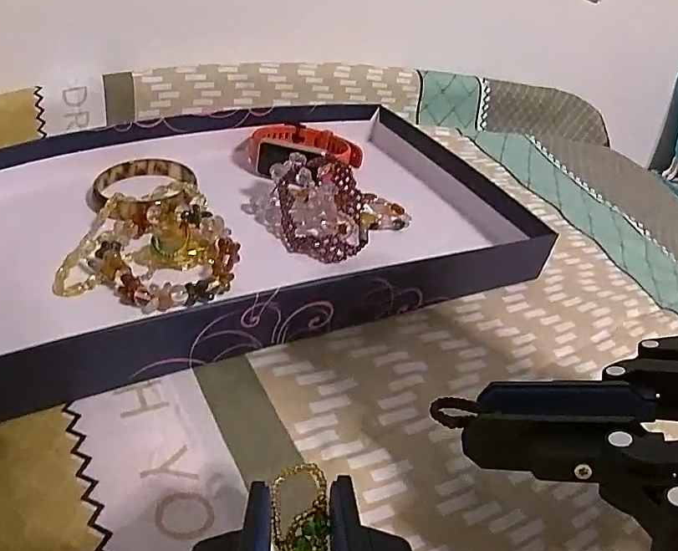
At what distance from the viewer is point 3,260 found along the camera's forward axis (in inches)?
8.57

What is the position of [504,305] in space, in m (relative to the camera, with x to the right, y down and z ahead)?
(0.087, 0.014, 0.261)

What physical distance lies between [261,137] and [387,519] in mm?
244

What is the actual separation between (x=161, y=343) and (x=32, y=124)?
0.843 ft

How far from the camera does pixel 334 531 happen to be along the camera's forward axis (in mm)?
98

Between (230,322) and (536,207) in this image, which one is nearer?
(230,322)

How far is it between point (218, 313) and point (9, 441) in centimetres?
9.0

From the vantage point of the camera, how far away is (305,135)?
0.35m

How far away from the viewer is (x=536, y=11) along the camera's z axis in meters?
0.52

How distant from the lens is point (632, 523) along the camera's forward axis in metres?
0.16

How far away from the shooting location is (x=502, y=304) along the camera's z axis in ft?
0.85

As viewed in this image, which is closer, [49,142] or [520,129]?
[49,142]

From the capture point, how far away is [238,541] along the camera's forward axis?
8.6 centimetres

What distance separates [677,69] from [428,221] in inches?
30.80

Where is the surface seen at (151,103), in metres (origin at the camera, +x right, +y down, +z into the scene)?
(-0.139, -0.137, 0.361)

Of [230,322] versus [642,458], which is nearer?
[642,458]

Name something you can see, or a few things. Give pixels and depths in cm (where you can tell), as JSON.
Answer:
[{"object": "bangle", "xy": [145, 180]}, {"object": "orange watch", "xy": [308, 144]}, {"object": "patterned bedspread", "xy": [461, 377], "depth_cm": 21.2}, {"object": "dark box lid", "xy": [94, 368], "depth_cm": 16.2}, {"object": "green-and-gold beaded bracelet", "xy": [298, 522]}]

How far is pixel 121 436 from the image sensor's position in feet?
0.52
